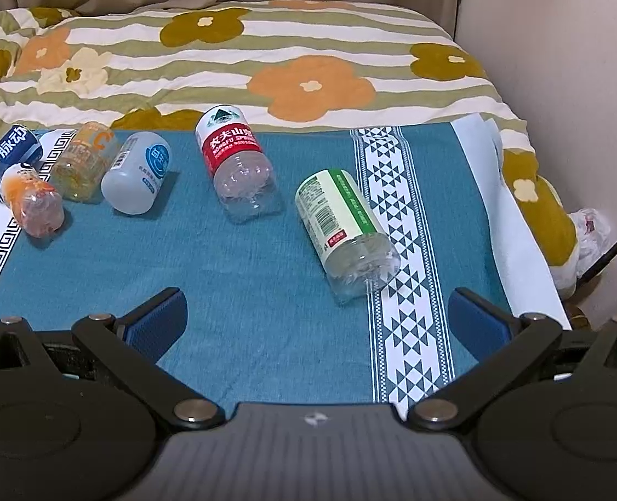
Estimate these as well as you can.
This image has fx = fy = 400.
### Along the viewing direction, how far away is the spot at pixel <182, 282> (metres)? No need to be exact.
That's 0.36 metres.

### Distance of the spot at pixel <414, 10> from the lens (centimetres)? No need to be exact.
About 134 centimetres.

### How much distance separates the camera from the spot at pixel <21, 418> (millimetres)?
About 49 millimetres from the camera.

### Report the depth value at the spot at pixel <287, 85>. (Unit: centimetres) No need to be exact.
Estimated at 88 centimetres.

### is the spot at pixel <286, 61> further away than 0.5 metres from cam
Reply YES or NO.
YES.

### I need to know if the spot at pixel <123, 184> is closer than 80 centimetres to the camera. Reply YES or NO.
YES.

